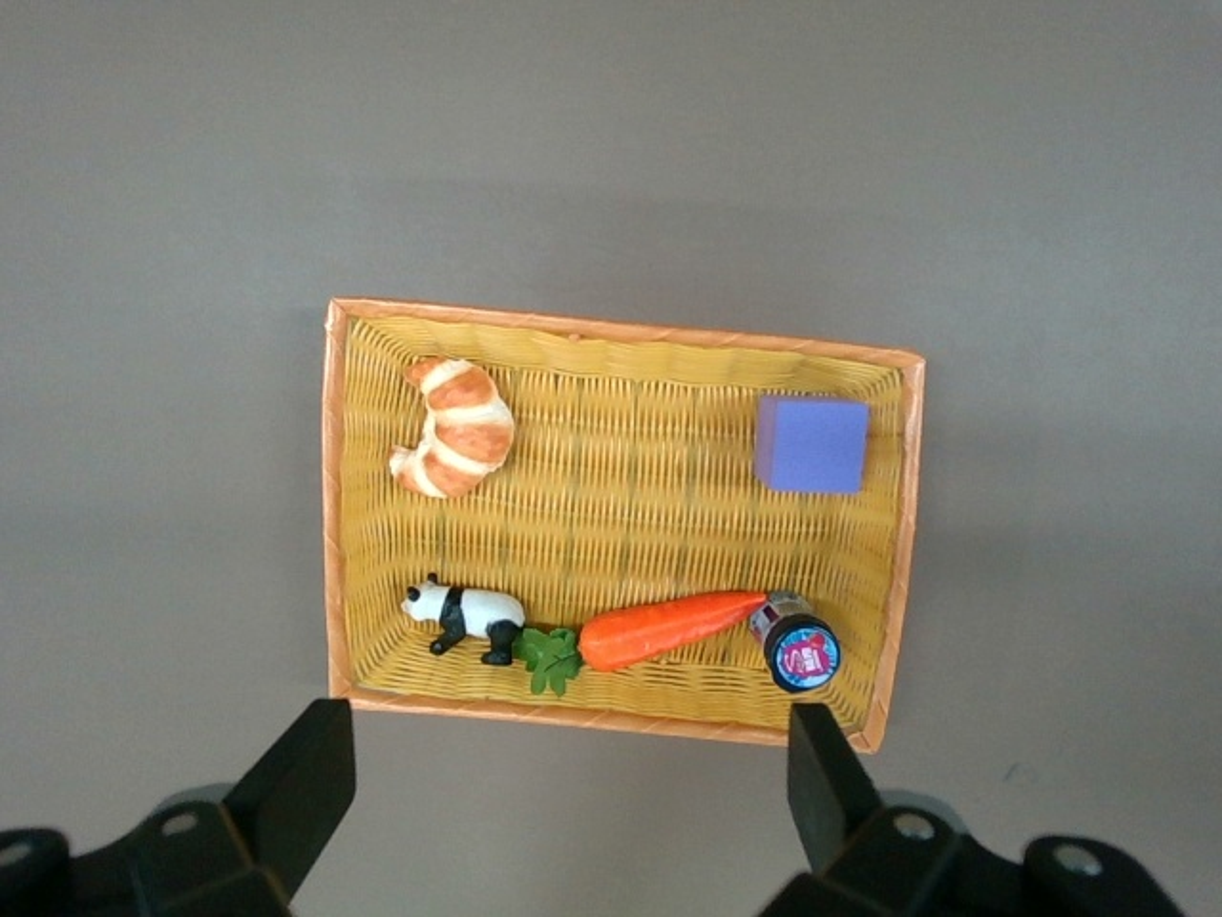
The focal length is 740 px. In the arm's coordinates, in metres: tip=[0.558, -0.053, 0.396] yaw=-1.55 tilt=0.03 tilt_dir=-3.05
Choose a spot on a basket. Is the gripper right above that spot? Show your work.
Basket: at (625, 497)
Going straight down, the gripper lands at: (602, 488)
Error right in the picture ≈ 0.017 m
Error up in the picture ≈ -0.007 m
Picture right, in the arm's axes = (cos(yaw), sin(yaw)) = (cos(-1.55), sin(-1.55)) = (0.021, -1.000)
Picture up, in the arm's axes = (-sin(yaw), cos(yaw)) = (1.000, 0.021)
Move = error right × picture right + error up × picture up = 0.017 × (0.021, -1.000) + (-0.007) × (1.000, 0.021) = (-0.007, -0.017) m
Goal = tip + move = (0.558, -0.053) + (-0.007, -0.017) = (0.551, -0.070) m
Distance to move = √((-0.007)² + (-0.017)²) = 0.018 m
Lined up (within 0.02 m)? 0.018 < 0.02, so yes
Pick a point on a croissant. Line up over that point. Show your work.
Croissant: at (468, 421)
Going straight down, the gripper lands at: (602, 488)
Error right in the picture ≈ -0.088 m
Error up in the picture ≈ 0.055 m
Picture right, in the arm's axes = (cos(yaw), sin(yaw)) = (cos(-1.55), sin(-1.55)) = (0.021, -1.000)
Picture up, in the arm's axes = (-sin(yaw), cos(yaw)) = (1.000, 0.021)
Move = error right × picture right + error up × picture up = -0.088 × (0.021, -1.000) + 0.055 × (1.000, 0.021) = (0.053, 0.089) m
Goal = tip + move = (0.558, -0.053) + (0.053, 0.089) = (0.611, 0.036) m
Distance to move = √(0.053² + 0.089²) = 0.104 m
Already lined up (within 0.02 m)? 0.104 ≥ 0.02, so no
